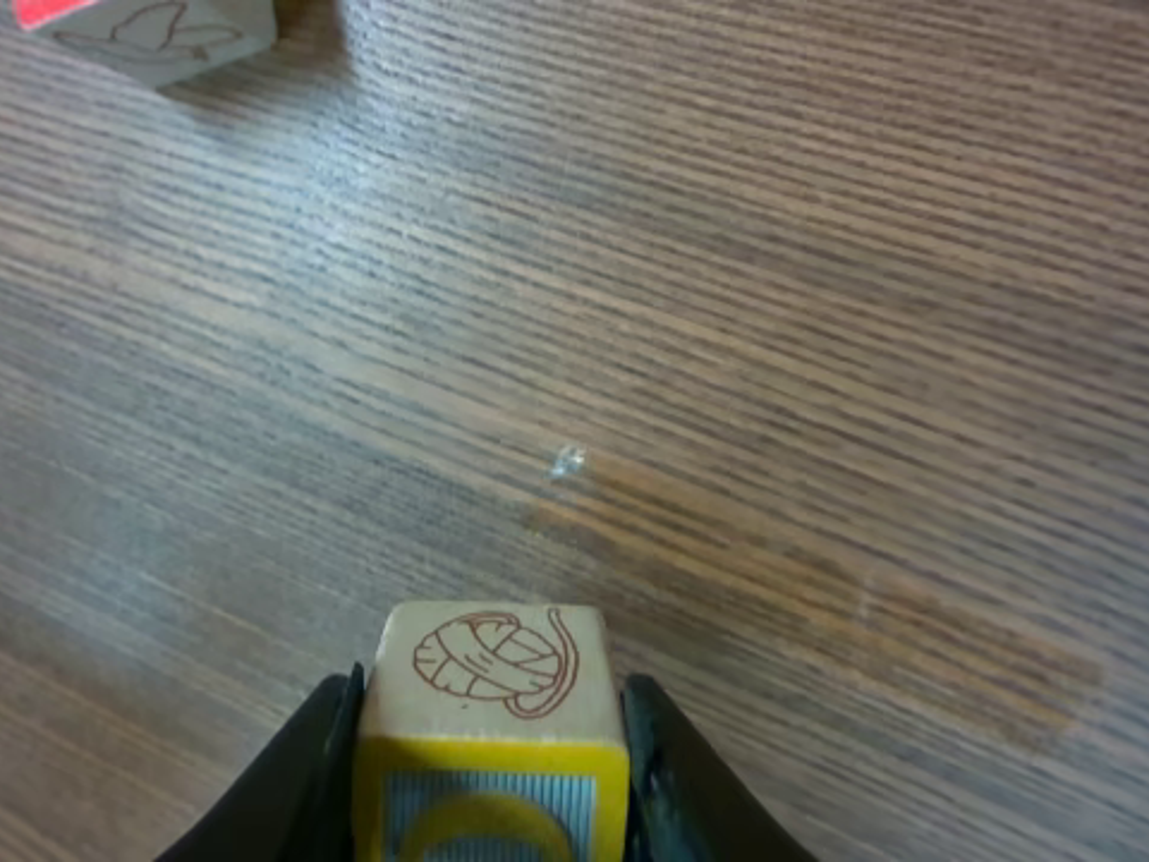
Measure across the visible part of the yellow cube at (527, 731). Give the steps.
Physical size ≈ 2.7 cm
Edge pixels: (360, 731), (623, 731)
Size in pixels = 623 - 360 = 263 px
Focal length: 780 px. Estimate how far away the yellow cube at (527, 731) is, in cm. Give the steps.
Distance from the camera = focal length · physical size / size in pixels = 780 · 2.7 / 263 = 8.0 cm
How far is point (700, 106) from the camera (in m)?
0.124
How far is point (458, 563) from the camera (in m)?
0.144
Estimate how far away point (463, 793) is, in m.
0.079
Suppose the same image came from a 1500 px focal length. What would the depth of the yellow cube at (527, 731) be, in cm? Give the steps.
Distance from the camera = focal length · physical size / size in pixels = 1500 · 2.7 / 263 = 15.4 cm
